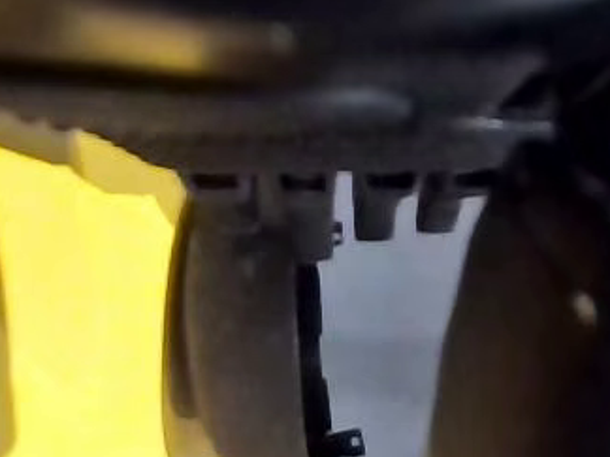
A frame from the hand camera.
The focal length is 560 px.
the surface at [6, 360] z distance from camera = 0.129 m
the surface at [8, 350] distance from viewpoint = 0.129 m
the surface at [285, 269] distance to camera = 0.171 m
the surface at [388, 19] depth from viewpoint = 0.051 m
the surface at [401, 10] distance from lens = 0.051 m
